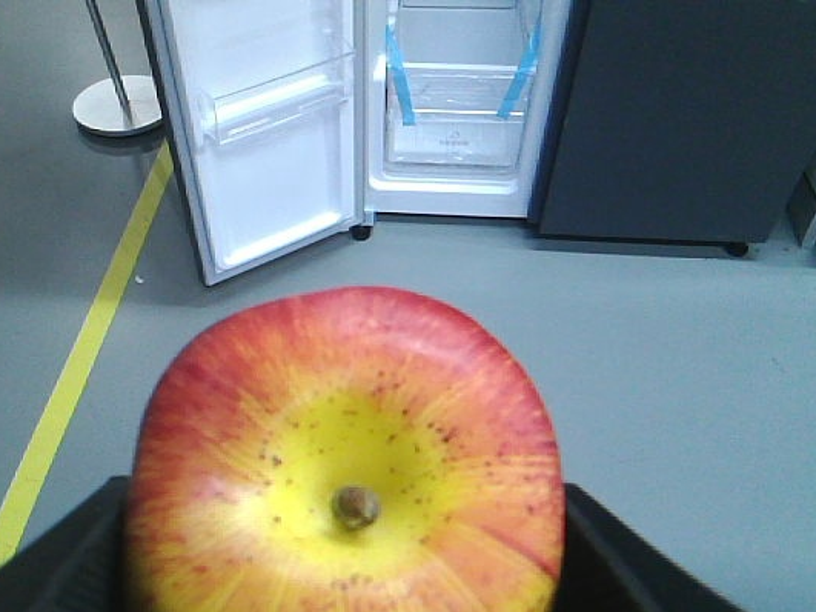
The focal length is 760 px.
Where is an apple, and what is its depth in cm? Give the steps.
Pixel: (346, 503)
Edges: (128, 512), (563, 512)
Span in the image = 563 - 128 = 435 px
Physical span: about 5.9 cm
Depth = focal length * physical span / span in the image = 760 * 5.9 / 435 = 10.3 cm
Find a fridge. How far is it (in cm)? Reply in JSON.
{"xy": [320, 116], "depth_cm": 140.6}
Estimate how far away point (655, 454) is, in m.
1.316
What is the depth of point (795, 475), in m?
1.282
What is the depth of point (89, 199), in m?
1.833
